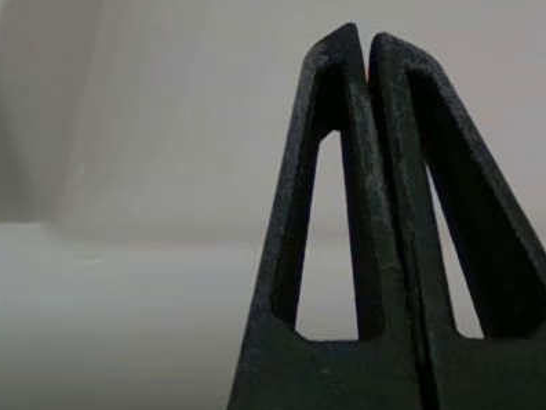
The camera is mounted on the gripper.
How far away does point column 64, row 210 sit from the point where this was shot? 24.4 cm
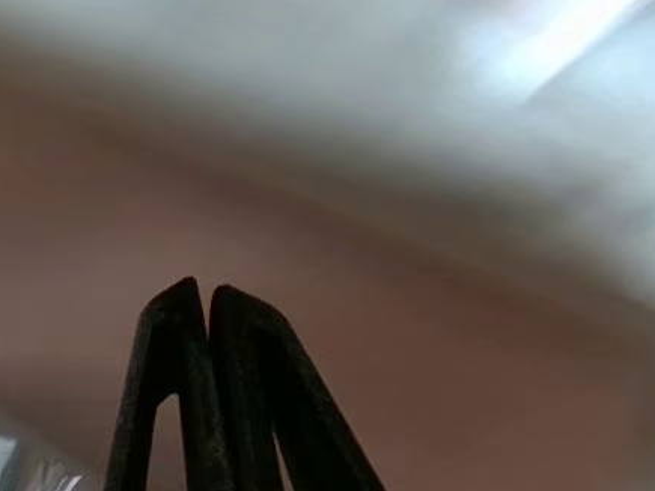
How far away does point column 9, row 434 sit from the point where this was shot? 28.8 cm
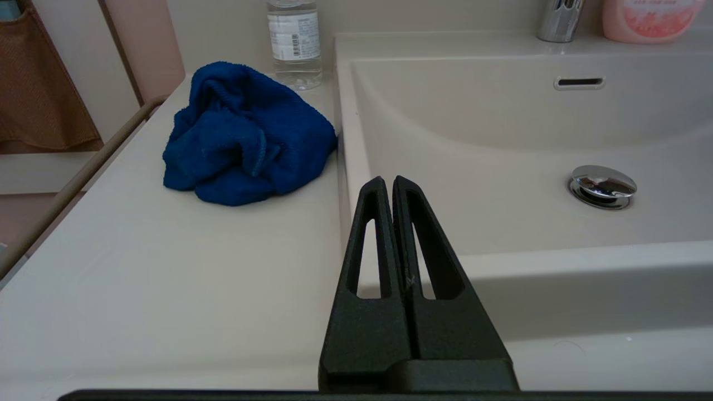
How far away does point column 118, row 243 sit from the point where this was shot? 27.0 cm
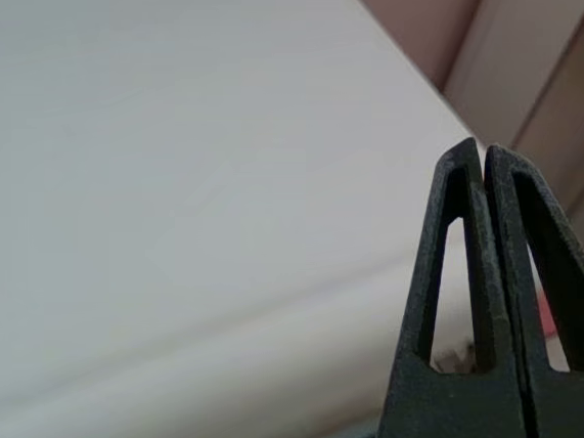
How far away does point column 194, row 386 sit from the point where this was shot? 32.6 cm
